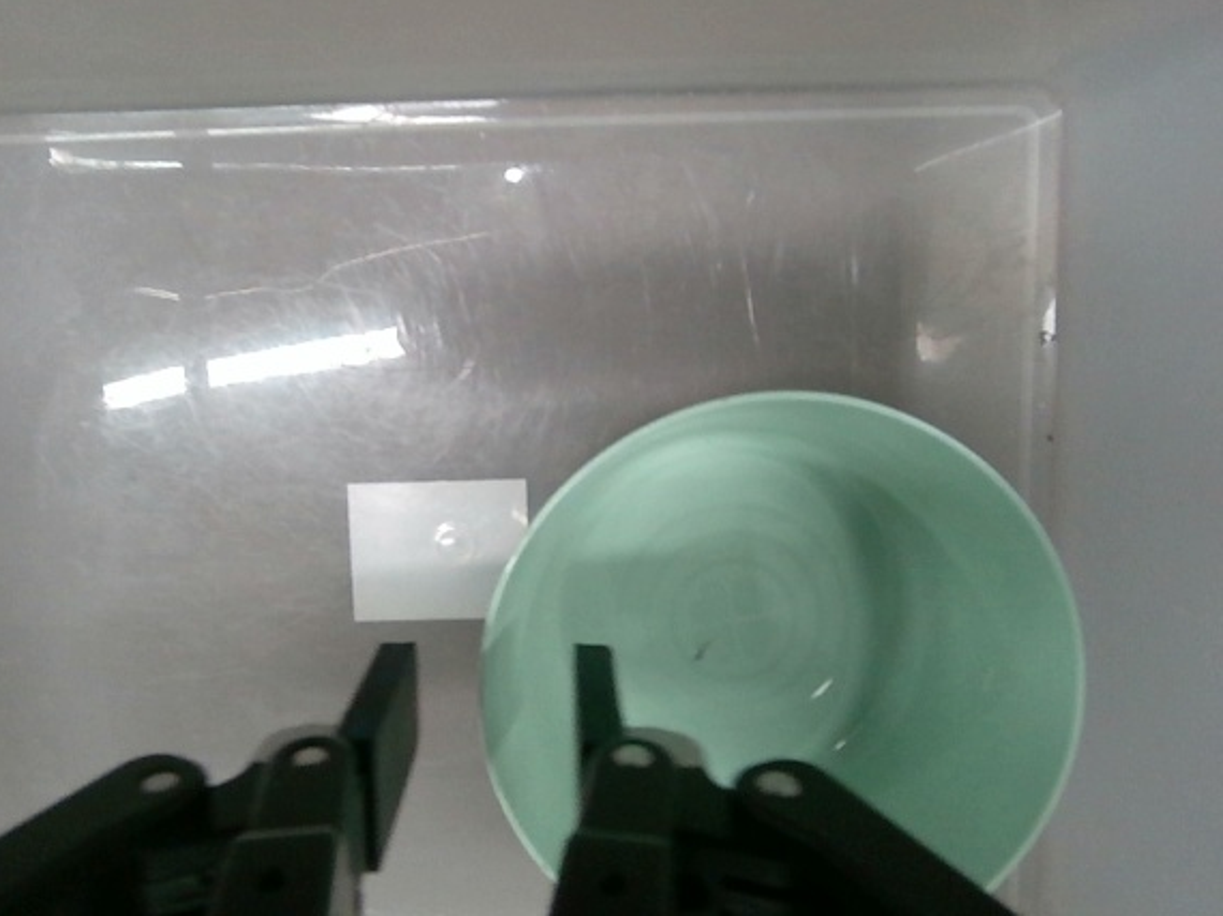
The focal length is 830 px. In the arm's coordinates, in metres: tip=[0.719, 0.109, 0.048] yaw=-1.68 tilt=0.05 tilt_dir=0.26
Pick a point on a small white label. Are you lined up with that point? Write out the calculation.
Small white label: at (434, 545)
Spot straight below the gripper: (495, 703)
Gap right in the image ≈ -0.018 m
Gap up in the image ≈ 0.026 m
Image right, in the arm's axes = (cos(yaw), sin(yaw)) = (cos(-1.68), sin(-1.68)) = (-0.109, -0.994)
Image up, in the arm's axes = (-sin(yaw), cos(yaw)) = (0.994, -0.109)
Move = gap right × image right + gap up × image up = -0.018 × (-0.109, -0.994) + 0.026 × (0.994, -0.109) = (0.028, 0.015) m
Goal = tip + move = (0.719, 0.109) + (0.028, 0.015) = (0.747, 0.124) m
Distance to move = √(0.028² + 0.015²) = 0.032 m
Lined up (within 0.02 m)? 0.032 ≥ 0.02, so no
